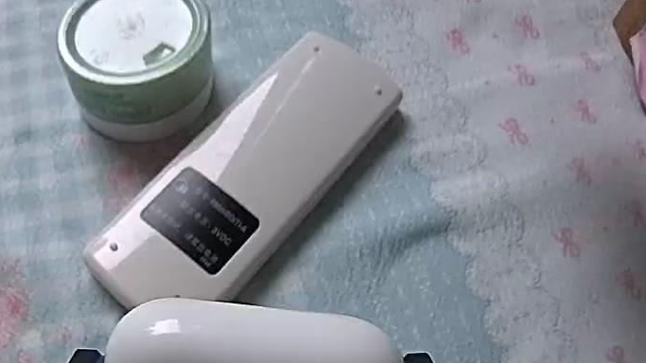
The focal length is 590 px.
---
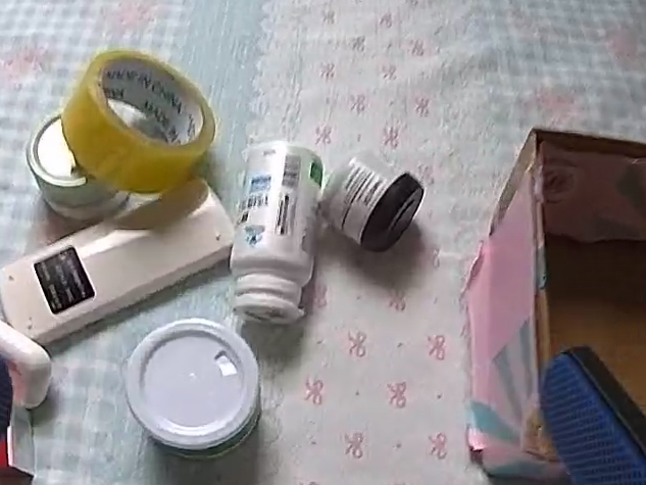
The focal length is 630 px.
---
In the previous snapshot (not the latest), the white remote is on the left.
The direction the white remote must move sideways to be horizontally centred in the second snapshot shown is right.
